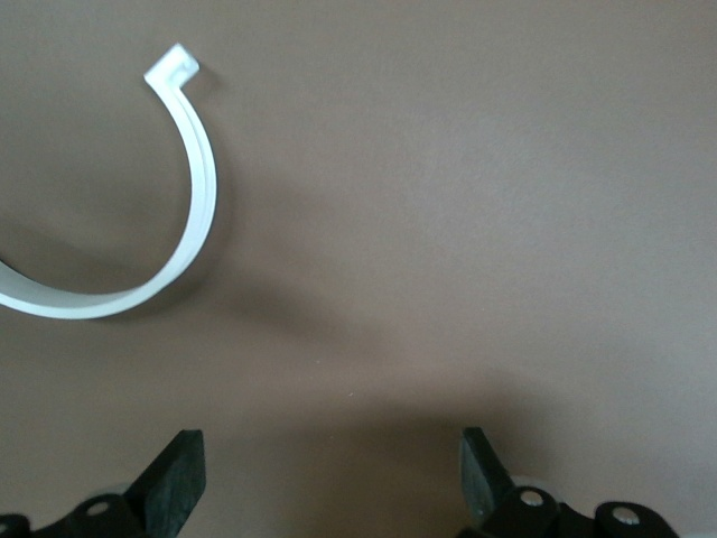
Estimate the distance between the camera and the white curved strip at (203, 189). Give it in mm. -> 240 millimeters
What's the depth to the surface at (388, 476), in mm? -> 311 millimeters
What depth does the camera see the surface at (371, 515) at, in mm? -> 318 millimeters
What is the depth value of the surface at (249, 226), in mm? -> 262 millimeters
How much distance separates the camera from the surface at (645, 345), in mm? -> 301 millimeters
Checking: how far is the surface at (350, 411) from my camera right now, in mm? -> 297 millimeters
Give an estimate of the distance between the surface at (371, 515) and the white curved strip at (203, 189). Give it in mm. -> 256 millimeters
